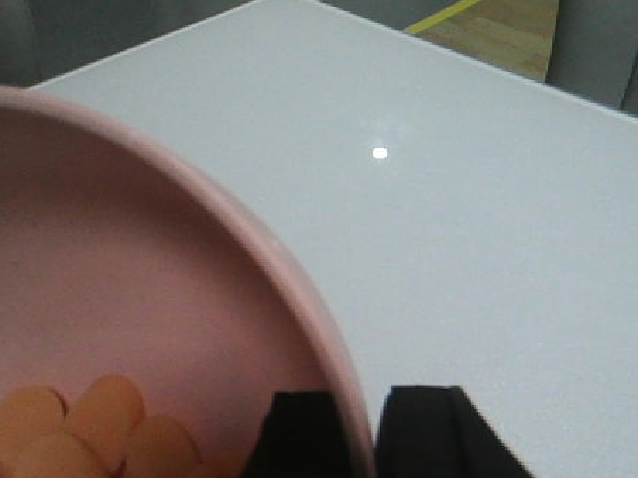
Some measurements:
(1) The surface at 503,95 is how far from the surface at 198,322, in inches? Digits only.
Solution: 21.6
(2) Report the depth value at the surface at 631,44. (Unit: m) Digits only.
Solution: 1.019
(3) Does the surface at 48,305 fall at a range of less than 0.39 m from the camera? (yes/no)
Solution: Yes.
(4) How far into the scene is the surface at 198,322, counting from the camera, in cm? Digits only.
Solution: 15.3
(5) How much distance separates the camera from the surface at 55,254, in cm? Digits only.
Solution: 15.1
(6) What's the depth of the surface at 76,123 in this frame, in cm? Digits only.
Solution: 11.5
